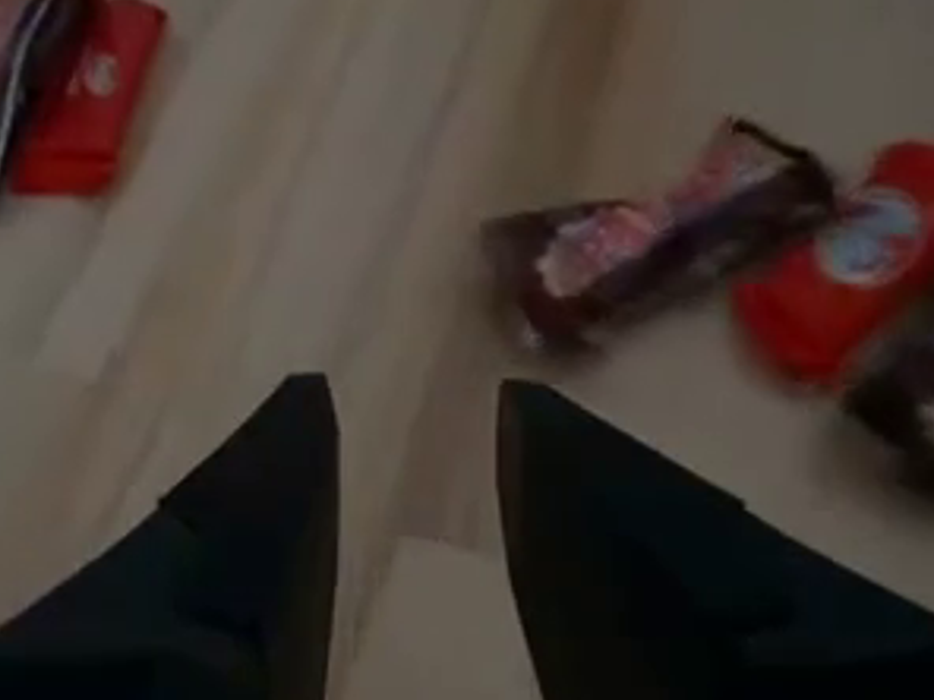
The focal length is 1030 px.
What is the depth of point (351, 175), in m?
0.326
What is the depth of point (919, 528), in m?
0.240
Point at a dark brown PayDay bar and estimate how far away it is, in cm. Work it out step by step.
Position in the image: (591, 260)
Edge pixels: (505, 298), (821, 164)
Size in the image = sqrt((821 - 505)^2 + (298 - 164)^2) = 343 px
Actual size: about 9.3 cm
Distance = focal length * actual size / size in the image = 1030 * 9.3 / 343 = 27.9 cm
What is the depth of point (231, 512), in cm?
7.4
